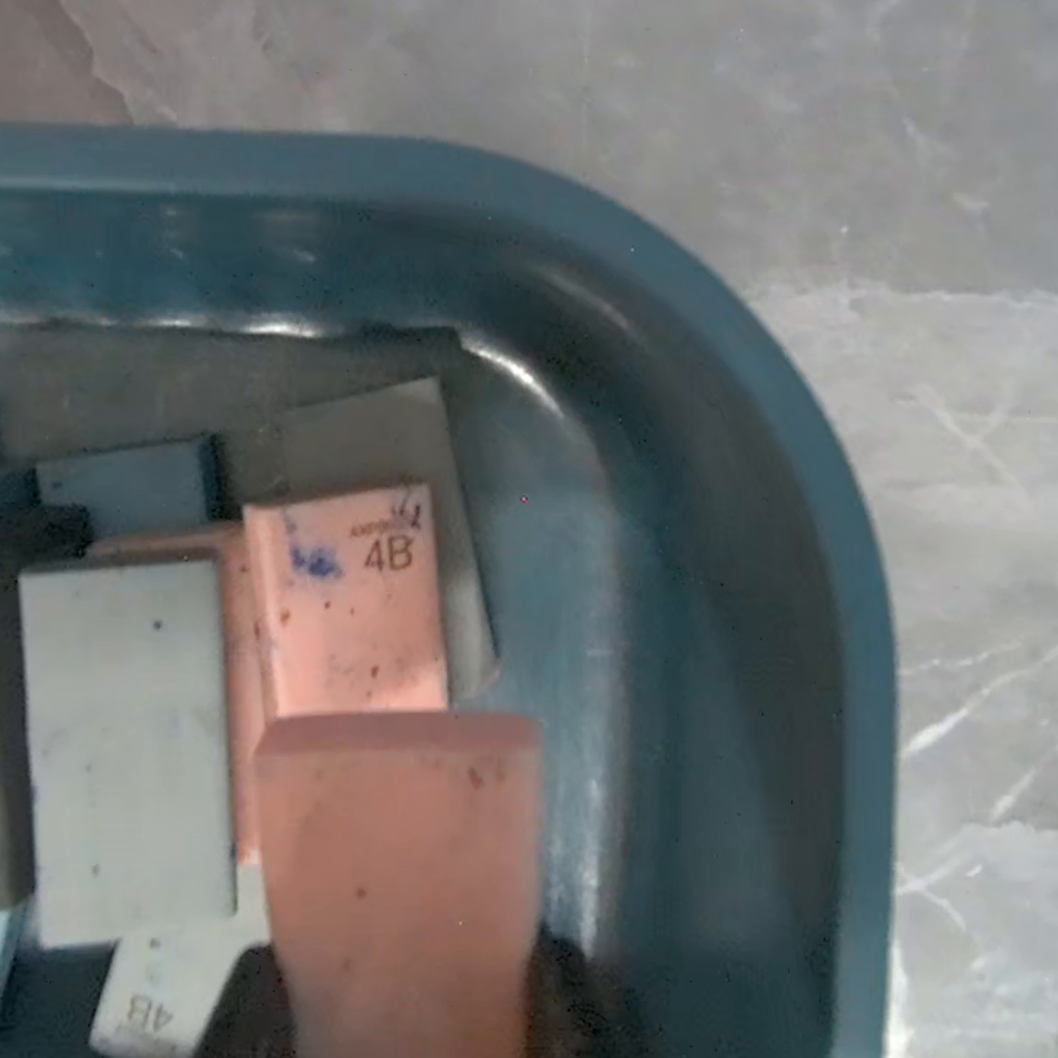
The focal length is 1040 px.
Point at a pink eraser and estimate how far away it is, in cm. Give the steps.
Location: (401, 801)
Edge pixels: (287, 985), (526, 985)
Size in pixels = 526 − 287 = 239 px
True size ≈ 2.0 cm
Distance from the camera = focal length × true size / size in pixels = 1040 × 2.0 / 239 = 8.7 cm
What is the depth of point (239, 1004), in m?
0.08
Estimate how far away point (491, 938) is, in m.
0.09
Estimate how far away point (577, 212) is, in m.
0.09
